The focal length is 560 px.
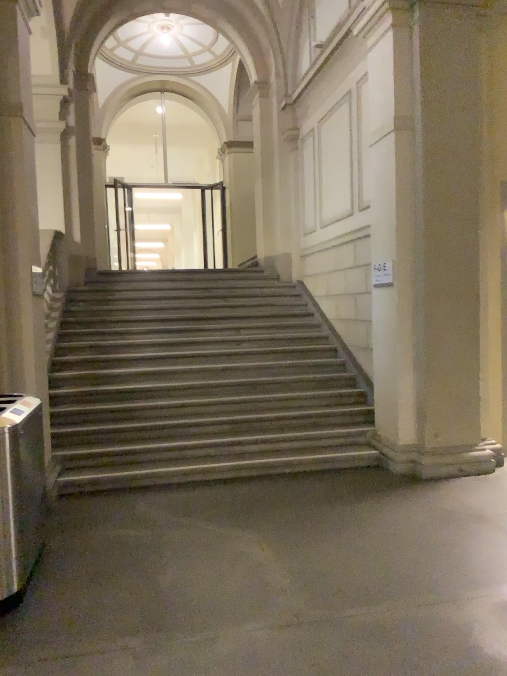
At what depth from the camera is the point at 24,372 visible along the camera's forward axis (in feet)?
14.8

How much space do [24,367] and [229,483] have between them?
77.3 inches

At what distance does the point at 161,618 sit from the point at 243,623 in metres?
0.42

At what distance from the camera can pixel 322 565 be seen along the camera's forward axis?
3.36 m

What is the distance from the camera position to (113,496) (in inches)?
182

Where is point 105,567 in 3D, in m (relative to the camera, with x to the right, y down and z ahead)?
(-0.90, 1.40, 3.40)

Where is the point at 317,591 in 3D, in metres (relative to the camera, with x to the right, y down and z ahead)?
(0.34, 1.39, 3.06)

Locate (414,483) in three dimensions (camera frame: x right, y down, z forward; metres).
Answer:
(1.35, 1.24, 4.75)

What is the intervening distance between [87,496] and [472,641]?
3155 mm

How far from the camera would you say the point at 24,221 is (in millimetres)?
4492

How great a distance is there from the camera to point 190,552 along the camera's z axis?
357cm

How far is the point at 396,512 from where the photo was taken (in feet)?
13.5

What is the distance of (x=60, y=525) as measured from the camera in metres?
4.06

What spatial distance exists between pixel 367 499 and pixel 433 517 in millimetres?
571

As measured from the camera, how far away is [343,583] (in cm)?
313

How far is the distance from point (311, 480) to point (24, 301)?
2833 millimetres

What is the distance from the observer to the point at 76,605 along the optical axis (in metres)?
2.99
